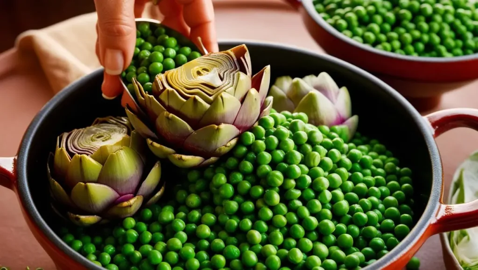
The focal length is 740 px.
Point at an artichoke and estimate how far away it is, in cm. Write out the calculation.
Position in the image: (201, 108)
Edge pixels: (144, 136), (270, 72)
Apparent span = sqrt((270 - 144)^2 + (136 - 72)^2) = 141 px
Physical span: about 8.8 cm
Distance from the camera = focal length * physical span / apparent span = 740 * 8.8 / 141 = 46.2 cm
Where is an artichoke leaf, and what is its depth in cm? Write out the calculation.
Position in the image: (210, 138)
Edge pixels: (184, 148), (238, 129)
Apparent span = sqrt((238 - 184)^2 + (148 - 129)^2) = 57 px
Physical span: about 3.5 cm
Distance from the camera = focal length * physical span / apparent span = 740 * 3.5 / 57 = 45.4 cm
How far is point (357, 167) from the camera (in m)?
0.49
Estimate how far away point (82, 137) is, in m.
0.49
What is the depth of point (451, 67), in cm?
57.4
